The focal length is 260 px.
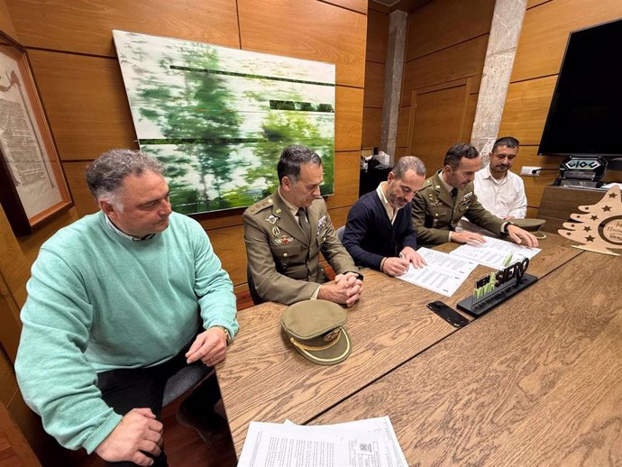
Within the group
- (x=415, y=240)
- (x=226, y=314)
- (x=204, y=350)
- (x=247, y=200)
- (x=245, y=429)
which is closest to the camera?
(x=245, y=429)

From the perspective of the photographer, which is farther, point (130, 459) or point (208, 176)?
point (208, 176)

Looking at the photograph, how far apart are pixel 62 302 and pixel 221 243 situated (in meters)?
1.62

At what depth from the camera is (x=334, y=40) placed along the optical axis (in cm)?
244

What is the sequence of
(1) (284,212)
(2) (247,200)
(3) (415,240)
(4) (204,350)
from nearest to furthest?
1. (4) (204,350)
2. (1) (284,212)
3. (3) (415,240)
4. (2) (247,200)

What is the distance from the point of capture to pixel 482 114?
325 cm

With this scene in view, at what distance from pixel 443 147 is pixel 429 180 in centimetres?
224

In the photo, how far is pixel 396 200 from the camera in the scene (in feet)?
5.45

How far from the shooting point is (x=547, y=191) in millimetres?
2578

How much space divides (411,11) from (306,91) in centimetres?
307

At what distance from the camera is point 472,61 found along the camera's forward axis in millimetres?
3348

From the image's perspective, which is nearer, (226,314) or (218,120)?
(226,314)

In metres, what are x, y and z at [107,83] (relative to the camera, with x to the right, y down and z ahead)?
(-1.38, -1.02, 1.74)

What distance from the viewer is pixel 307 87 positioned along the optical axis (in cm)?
237

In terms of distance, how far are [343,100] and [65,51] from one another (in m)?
2.16

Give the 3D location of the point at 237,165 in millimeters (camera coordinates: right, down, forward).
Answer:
(-639, -592, 2230)

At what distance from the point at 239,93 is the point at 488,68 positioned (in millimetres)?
3059

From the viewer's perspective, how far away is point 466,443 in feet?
1.92

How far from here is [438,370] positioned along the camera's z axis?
0.76 m

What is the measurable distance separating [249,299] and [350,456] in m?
2.14

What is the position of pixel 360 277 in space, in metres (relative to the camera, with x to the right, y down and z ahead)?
(0.24, 0.21, 1.23)

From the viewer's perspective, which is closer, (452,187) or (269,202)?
(269,202)

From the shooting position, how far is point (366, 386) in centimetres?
72
